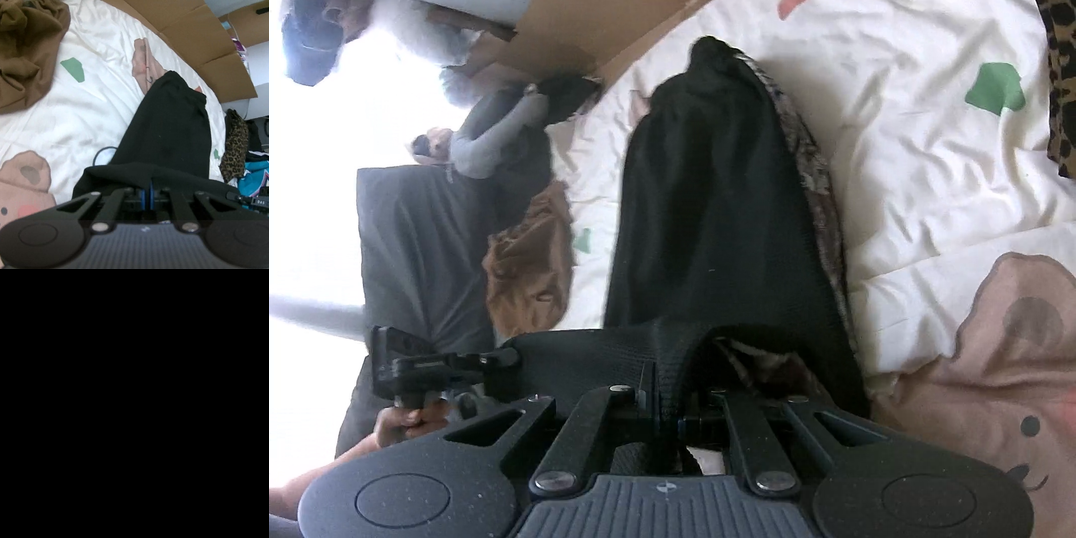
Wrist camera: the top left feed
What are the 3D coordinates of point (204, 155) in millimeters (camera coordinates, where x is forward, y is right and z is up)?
(418, 208, -62)

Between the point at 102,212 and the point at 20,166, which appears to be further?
the point at 20,166

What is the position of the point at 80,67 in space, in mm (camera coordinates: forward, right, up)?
(249, -100, 122)

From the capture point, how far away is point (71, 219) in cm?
6.0

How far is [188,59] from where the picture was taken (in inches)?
21.59

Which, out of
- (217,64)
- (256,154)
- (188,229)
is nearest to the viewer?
(188,229)

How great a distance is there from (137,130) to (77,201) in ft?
0.707

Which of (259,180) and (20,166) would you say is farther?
(259,180)

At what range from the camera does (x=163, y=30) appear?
1.587ft

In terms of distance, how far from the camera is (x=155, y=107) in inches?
12.84

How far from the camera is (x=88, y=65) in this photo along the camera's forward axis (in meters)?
0.261

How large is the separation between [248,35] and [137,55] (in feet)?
2.402

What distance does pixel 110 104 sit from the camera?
0.903 ft

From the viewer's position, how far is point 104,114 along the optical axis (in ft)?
0.862

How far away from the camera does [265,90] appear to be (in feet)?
1.590

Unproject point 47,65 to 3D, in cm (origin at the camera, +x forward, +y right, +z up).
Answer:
(19.1, -13.7, 10.8)

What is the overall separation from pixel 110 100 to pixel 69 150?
0.391 feet

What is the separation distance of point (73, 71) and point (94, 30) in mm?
130

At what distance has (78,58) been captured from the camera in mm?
248

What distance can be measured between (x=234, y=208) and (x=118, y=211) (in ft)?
0.206

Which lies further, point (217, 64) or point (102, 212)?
point (217, 64)

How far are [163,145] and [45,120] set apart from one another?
0.775 ft

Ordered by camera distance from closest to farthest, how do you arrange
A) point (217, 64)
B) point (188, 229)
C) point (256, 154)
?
point (188, 229) < point (217, 64) < point (256, 154)
